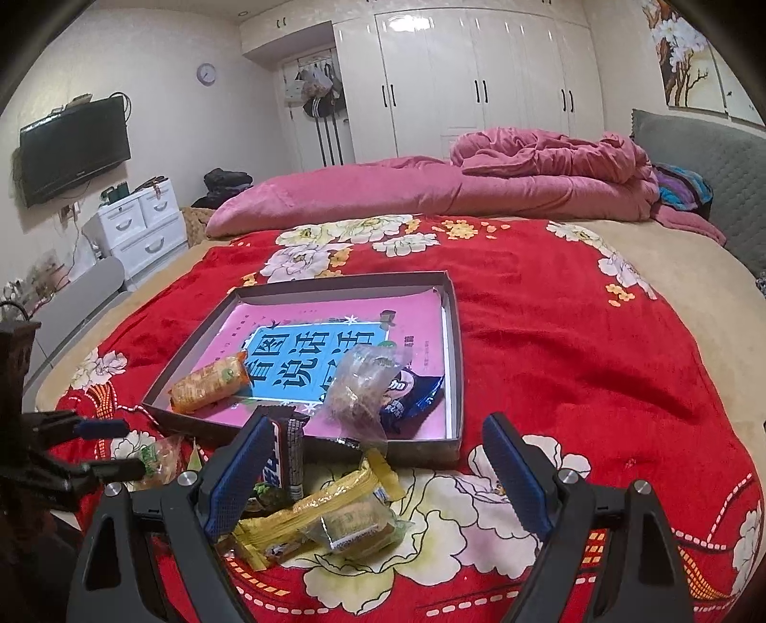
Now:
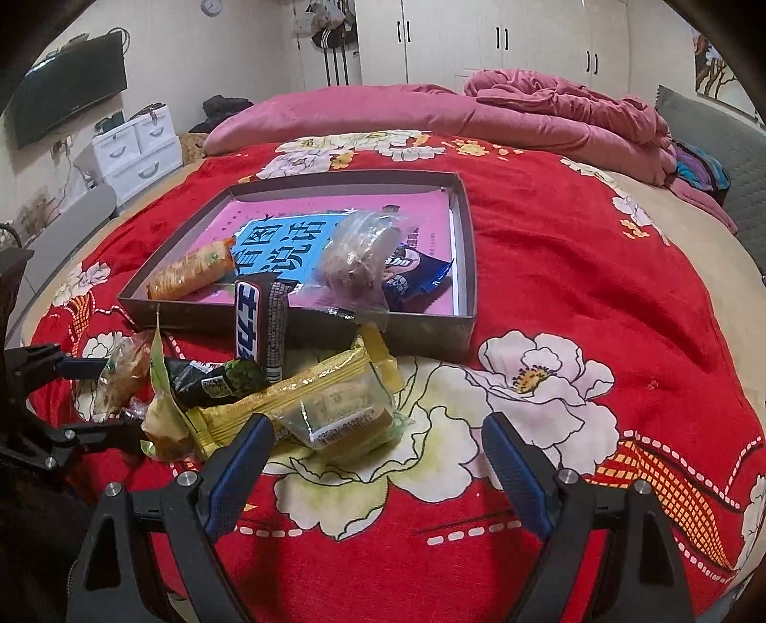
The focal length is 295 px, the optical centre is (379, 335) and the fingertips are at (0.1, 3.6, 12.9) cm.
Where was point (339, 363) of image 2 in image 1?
[349, 484]
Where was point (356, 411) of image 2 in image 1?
[364, 528]
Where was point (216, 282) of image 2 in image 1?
[233, 395]
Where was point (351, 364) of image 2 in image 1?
[359, 485]
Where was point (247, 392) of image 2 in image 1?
[276, 508]
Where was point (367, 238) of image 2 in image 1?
[365, 382]
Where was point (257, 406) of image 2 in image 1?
[286, 520]
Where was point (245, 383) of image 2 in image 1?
[273, 501]
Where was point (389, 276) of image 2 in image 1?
[387, 402]
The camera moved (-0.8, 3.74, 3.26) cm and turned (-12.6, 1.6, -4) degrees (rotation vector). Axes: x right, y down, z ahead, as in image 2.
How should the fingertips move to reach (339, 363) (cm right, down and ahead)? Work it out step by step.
Same point in image 1: (349, 484)
Lens distortion: too large to triangulate
Depth ≈ 14.5 cm
Right of the camera = (x - centre x) × depth / focal length = (339 - 379) × 14.5 / 295 = -2.0 cm
Down from the camera = (y - centre y) × depth / focal length = (363 - 335) × 14.5 / 295 = 1.4 cm
From the fingertips = (right, down, depth) - fingertips = (-2.0, 1.4, 14.5) - (0.1, 3.6, 12.9) = (-2.1, -2.2, 1.6) cm
If I closed now, would that point be between the fingertips? no
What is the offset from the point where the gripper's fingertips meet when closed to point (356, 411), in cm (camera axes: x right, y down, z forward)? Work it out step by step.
Same point in image 1: (364, 528)
Lens distortion: too large to triangulate
Depth ≈ 11.3 cm
Right of the camera = (x - centre x) × depth / focal length = (356 - 379) × 11.3 / 295 = -0.9 cm
Down from the camera = (y - centre y) × depth / focal length = (411 - 335) × 11.3 / 295 = 2.9 cm
From the fingertips = (right, down, depth) - fingertips = (-0.9, 2.9, 11.3) - (0.1, 3.6, 12.9) = (-1.0, -0.7, -1.6) cm
If I closed now, would that point be between the fingertips? maybe
